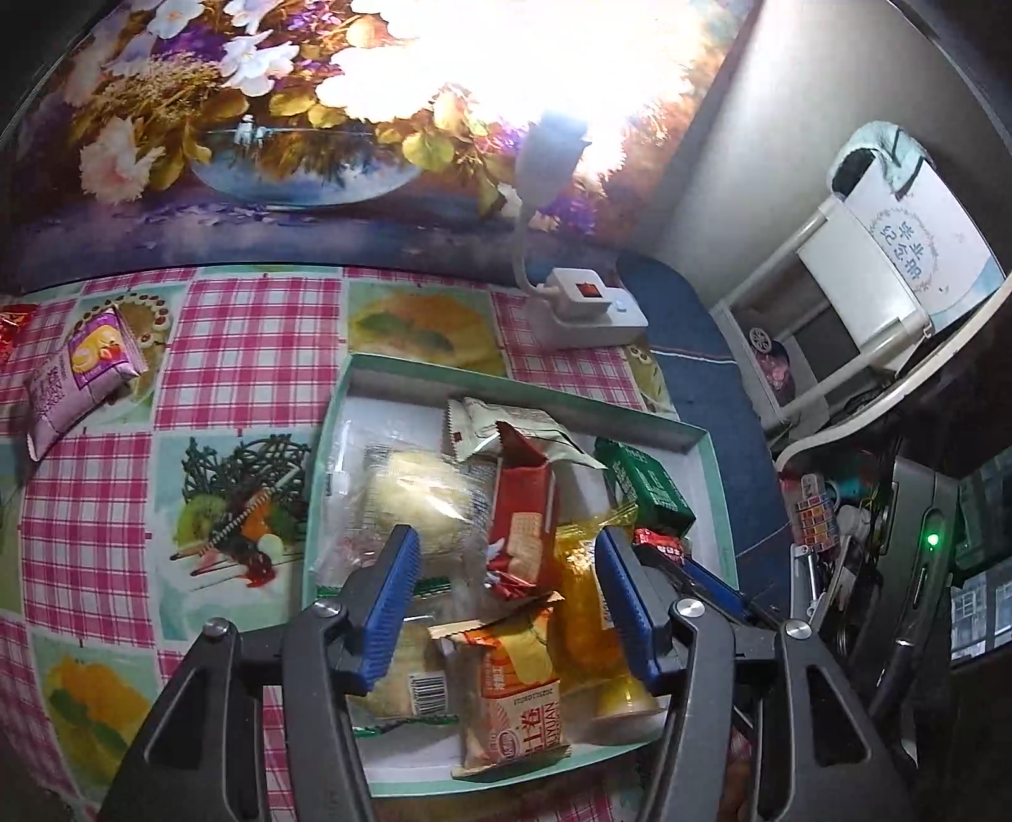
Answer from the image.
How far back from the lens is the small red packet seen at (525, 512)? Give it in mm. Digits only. 183
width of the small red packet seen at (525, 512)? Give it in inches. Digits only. 1.2
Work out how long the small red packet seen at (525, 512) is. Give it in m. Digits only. 0.077
